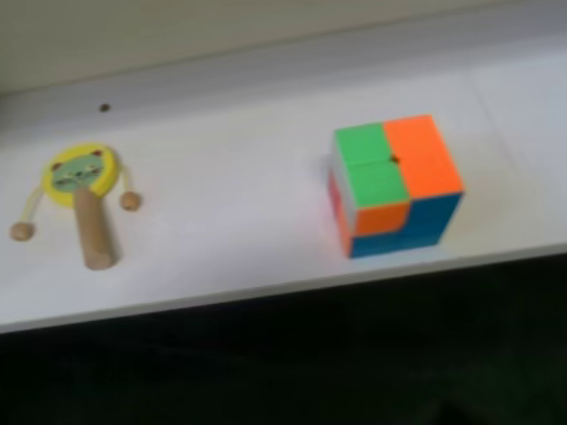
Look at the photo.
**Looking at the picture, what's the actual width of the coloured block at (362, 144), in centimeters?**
2.4 cm.

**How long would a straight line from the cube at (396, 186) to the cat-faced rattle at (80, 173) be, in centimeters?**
19.9 cm.

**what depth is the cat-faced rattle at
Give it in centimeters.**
30.6 cm.

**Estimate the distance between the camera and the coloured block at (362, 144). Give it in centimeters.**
23.4 cm.

